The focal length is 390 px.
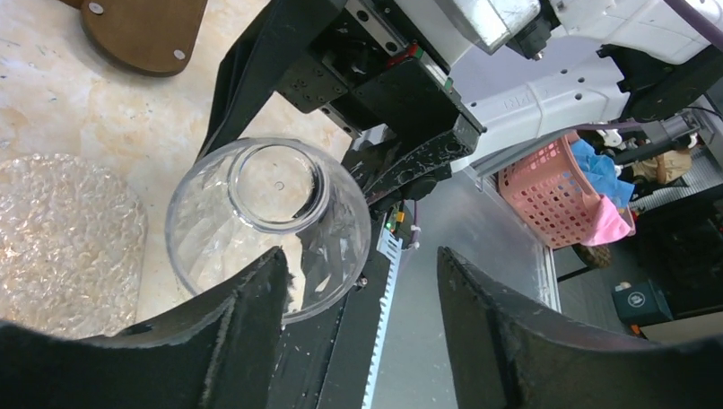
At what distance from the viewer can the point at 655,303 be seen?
3.538 meters

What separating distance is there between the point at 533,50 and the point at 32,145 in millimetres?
363

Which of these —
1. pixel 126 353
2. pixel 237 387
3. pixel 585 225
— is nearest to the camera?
pixel 126 353

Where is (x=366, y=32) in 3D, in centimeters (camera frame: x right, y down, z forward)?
(0.2, -8.6, 19.3)

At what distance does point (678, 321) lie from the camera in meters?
3.597

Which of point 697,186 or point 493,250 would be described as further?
point 697,186

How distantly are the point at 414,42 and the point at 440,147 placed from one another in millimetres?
55

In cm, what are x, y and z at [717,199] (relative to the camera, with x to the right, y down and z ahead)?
(395.9, -5.5, 426.7)

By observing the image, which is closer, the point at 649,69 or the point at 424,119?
the point at 424,119

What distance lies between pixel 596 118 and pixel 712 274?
16.542ft

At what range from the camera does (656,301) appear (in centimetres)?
355.3

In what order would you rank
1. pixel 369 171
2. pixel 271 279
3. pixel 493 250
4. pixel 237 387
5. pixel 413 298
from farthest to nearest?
pixel 493 250 → pixel 413 298 → pixel 369 171 → pixel 271 279 → pixel 237 387

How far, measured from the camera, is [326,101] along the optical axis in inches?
9.08

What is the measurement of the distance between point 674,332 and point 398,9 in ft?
15.305

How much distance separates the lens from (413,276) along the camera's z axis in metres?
0.550

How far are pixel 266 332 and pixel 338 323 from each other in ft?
1.079

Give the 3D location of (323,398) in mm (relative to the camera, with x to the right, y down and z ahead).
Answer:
(-37, 188, 373)

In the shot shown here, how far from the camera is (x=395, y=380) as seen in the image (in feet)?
1.459

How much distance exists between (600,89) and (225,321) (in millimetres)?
445

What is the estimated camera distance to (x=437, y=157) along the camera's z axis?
214mm

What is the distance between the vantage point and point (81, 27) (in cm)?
37.5

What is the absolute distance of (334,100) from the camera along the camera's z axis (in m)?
0.247
